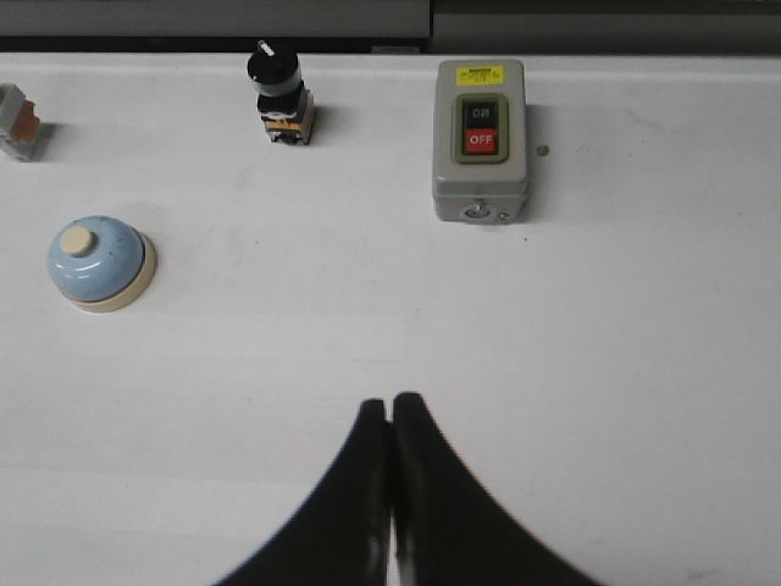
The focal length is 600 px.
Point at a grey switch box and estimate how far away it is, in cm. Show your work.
Position in the image: (481, 171)
Edge pixels: (480, 60), (480, 222)
Size in the image = 222 - 60 = 162 px
Actual size ≈ 10.7 cm
Distance = focal length * actual size / size in the image = 600 * 10.7 / 162 = 39.6 cm
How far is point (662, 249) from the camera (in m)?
0.388
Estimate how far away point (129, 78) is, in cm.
48.3
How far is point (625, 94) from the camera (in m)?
0.444
